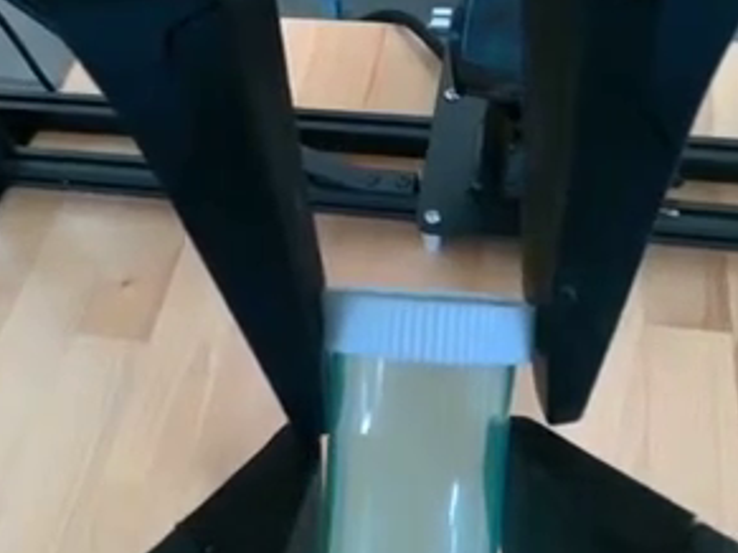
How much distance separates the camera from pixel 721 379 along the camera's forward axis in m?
0.447

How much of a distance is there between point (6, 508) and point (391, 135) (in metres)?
0.326

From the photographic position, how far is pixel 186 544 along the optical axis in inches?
2.73

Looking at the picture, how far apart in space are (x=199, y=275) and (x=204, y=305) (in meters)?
0.024

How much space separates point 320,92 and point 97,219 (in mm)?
186

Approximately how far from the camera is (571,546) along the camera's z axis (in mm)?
79

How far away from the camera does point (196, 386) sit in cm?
46.5

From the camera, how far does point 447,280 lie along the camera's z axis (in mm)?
499

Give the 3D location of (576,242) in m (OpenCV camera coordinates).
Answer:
(0.021, -0.003, 0.085)

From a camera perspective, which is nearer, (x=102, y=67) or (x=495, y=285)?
(x=102, y=67)

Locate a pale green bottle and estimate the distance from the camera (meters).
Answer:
(412, 503), 0.092 meters

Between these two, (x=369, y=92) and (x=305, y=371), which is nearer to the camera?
(x=305, y=371)

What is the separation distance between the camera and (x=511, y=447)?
10.0 cm

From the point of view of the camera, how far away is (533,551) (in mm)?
91

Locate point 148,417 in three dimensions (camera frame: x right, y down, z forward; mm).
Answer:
(-125, 80, 455)

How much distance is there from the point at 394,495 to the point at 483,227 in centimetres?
41.2

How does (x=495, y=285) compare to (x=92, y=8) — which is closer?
(x=92, y=8)

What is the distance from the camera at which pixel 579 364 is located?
0.307ft
